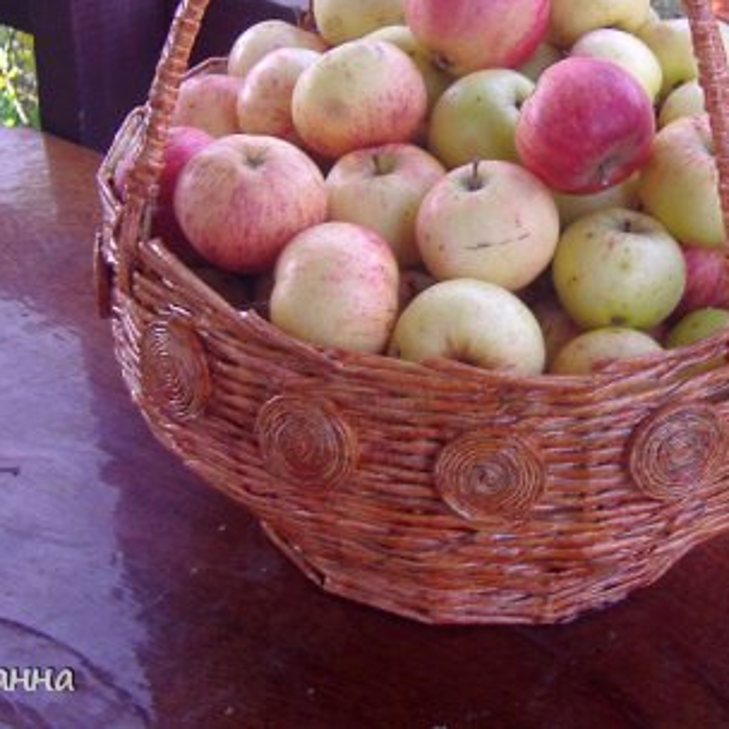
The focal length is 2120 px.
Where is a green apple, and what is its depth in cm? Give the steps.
Position in the image: (471, 329)
Opposite edges: (401, 317), (540, 339)
Span in the image = √((540 − 401)² + (339 − 317)²) = 141 px
True span ≈ 5.9 cm
Distance = focal length × true span / span in the image = 2120 × 5.9 / 141 = 88.7 cm
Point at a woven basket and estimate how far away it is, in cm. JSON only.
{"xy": [478, 432], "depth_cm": 84.9}
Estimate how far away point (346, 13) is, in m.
1.094
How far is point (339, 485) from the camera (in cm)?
87.3
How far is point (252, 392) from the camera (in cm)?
88.3
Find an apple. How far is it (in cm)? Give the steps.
Position in the image: (248, 200)
Opposite edges: (181, 226), (320, 171)
Span in the image = √((320 − 181)² + (226 − 171)²) = 149 px
True span ≈ 6.7 cm
Distance = focal length × true span / span in the image = 2120 × 6.7 / 149 = 95.3 cm
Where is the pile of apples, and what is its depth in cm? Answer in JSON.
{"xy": [499, 164], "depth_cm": 95.1}
